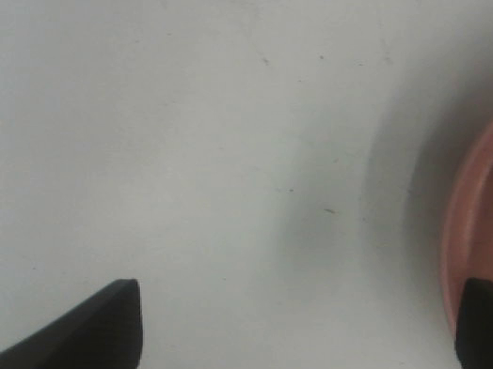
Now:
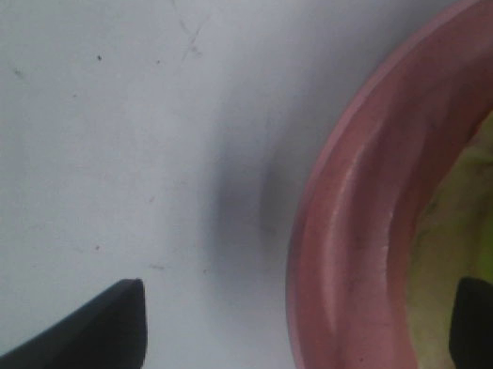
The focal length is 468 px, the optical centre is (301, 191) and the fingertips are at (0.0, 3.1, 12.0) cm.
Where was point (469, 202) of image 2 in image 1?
out of view
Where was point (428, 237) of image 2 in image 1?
out of view
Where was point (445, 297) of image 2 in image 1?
out of view
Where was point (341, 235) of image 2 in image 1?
[476, 213]
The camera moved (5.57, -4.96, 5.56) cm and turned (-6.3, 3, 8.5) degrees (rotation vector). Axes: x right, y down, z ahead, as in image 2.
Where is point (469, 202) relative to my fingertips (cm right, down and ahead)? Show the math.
Match in image 1: out of view, so can't triangulate
Depth: about 16.1 cm
Right of the camera = (x - centre x) * depth / focal length = (469 - 301) * 16.1 / 468 = 5.8 cm
Down from the camera = (y - centre y) * depth / focal length = (202 - 191) * 16.1 / 468 = 0.4 cm
Offset = (right, down, depth) - fingertips = (5.8, 0.4, 16.1) - (0.0, 3.1, 12.0) = (5.8, -2.7, 4.1) cm
Between the fingers? no
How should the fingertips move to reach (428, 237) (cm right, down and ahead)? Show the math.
Match in image 1: out of view, so can't triangulate
Depth: about 16.7 cm
Right of the camera = (x - centre x) * depth / focal length = (428 - 301) * 16.7 / 468 = 4.5 cm
Down from the camera = (y - centre y) * depth / focal length = (237 - 191) * 16.7 / 468 = 1.6 cm
Offset = (right, down, depth) - fingertips = (4.5, 1.6, 16.7) - (0.0, 3.1, 12.0) = (4.5, -1.5, 4.7) cm
Between the fingers? no
